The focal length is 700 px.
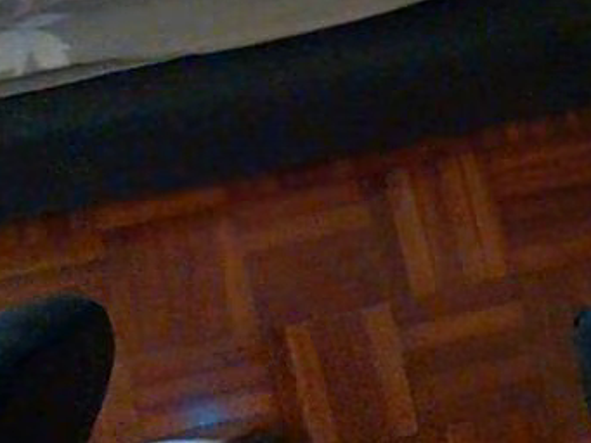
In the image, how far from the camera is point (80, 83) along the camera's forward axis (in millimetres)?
438

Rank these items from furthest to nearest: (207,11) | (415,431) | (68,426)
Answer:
(415,431) → (207,11) → (68,426)

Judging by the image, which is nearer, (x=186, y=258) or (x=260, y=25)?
(x=260, y=25)

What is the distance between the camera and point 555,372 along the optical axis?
65.9cm

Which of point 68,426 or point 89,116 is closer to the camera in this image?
point 68,426

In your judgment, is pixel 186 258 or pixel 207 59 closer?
pixel 207 59

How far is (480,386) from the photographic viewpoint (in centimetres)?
65.6

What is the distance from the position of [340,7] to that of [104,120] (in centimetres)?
16.5

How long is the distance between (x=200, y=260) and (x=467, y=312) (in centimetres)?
26.3

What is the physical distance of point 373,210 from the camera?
0.681 m

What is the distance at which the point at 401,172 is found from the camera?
0.685m

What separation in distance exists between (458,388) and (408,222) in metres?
0.168

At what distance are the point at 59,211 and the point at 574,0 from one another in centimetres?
48.2

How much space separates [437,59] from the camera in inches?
18.70

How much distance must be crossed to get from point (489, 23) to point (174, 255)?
362 millimetres

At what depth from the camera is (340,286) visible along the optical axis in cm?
67.0

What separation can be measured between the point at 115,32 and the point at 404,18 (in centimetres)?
17.9

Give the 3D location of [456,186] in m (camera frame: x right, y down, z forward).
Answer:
(0.157, -0.034, 0.684)

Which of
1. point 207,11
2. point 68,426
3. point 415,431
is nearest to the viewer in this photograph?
point 68,426

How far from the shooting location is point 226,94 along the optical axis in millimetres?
466

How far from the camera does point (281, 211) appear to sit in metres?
0.680

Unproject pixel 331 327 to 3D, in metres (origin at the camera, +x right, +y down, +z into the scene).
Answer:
(0.034, 0.102, 0.664)

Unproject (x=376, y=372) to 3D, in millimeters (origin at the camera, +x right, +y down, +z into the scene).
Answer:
(77, 145, 658)
